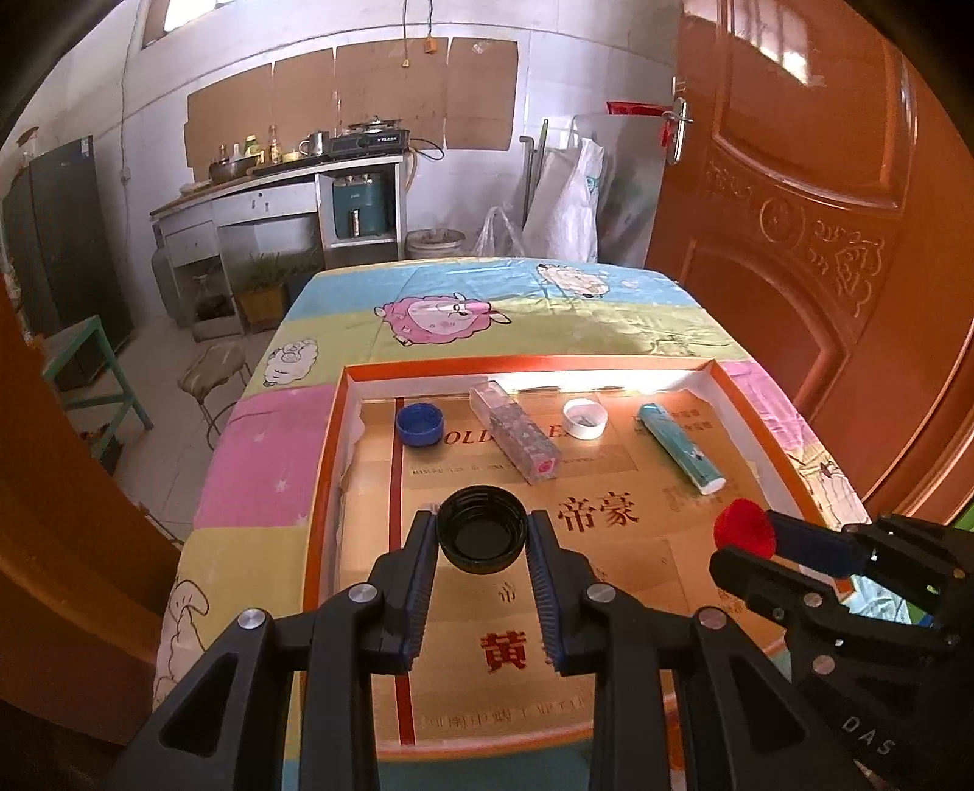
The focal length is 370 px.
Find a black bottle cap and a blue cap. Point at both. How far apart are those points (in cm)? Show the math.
Black bottle cap: pixel (481, 522), depth: about 12.5 cm
Blue cap: pixel (417, 421), depth: about 23.8 cm
Offset across the image: about 5.5 cm
Depth offset = 23.8 - 12.5 = 11.3 cm
Straight-line distance = sqrt(offset across the image^2 + depth offset^2) = sqrt(5.5^2 + 11.3^2) = 12.6 cm
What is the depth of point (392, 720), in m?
0.121
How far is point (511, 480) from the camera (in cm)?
21.3
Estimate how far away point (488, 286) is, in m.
0.419
